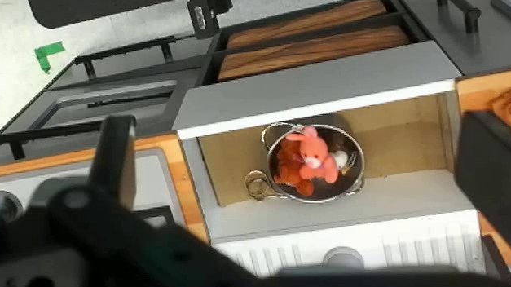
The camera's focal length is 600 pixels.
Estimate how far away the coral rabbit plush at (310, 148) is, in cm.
78.5
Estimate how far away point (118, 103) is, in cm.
98.9
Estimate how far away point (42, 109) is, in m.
1.074
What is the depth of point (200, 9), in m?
0.504
